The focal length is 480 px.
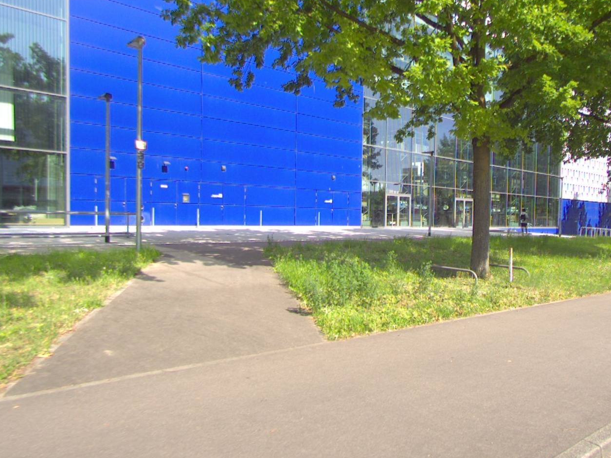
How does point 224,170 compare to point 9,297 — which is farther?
point 224,170

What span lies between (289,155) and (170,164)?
22.4ft

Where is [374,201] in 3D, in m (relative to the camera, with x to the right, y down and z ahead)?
(7.95, -3.03, 55.14)

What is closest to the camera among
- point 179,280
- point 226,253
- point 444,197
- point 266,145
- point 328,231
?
point 179,280

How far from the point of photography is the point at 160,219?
23.0 m

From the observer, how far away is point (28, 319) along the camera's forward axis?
562 cm

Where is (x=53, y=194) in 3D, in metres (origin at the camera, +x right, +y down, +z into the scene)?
(-10.09, -1.33, 20.32)

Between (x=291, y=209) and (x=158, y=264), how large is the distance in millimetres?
17544

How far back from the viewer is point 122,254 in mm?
10259

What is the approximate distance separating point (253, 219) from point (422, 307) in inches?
766

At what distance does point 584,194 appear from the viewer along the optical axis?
5145cm

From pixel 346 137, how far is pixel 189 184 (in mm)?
10632

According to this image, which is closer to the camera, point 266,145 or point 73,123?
point 73,123

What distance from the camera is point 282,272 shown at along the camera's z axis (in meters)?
9.00

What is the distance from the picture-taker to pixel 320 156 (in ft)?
93.9

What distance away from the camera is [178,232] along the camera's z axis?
1938 centimetres

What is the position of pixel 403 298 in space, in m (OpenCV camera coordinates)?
(1.60, 1.09, 7.75)

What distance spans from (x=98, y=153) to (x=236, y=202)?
6.76 m

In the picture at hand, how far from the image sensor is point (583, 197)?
5122 cm

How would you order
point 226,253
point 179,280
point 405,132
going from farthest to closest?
point 405,132, point 226,253, point 179,280

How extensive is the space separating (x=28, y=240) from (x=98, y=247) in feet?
9.38

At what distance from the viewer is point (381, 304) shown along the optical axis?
280 inches

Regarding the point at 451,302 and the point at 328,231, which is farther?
the point at 328,231
